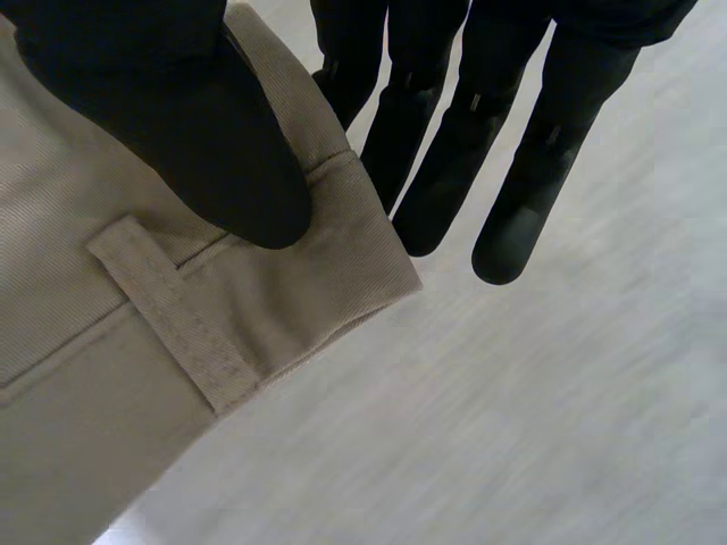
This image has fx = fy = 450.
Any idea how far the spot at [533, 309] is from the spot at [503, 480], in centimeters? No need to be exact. Approx. 20 cm.
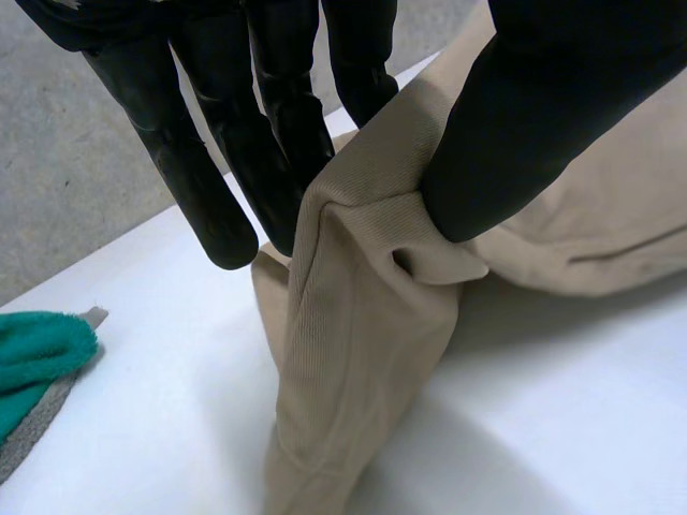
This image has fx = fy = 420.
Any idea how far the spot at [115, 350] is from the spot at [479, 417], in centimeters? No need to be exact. Approx. 30 cm.
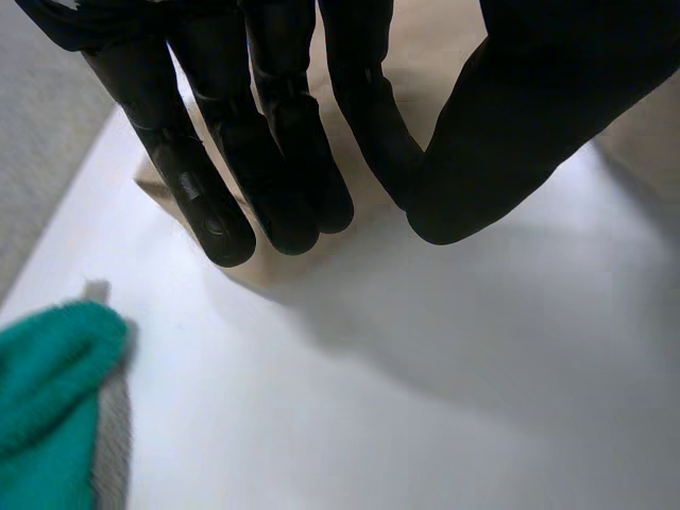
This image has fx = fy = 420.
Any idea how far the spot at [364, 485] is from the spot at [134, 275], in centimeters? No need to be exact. Approx. 23 cm.
